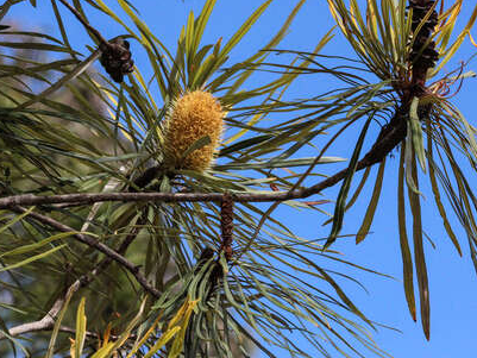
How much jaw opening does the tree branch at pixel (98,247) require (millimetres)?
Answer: 8
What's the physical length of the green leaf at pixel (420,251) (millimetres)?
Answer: 170
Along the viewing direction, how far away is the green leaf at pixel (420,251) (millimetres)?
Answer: 1095
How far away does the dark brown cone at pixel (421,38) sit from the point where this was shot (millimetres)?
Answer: 1175
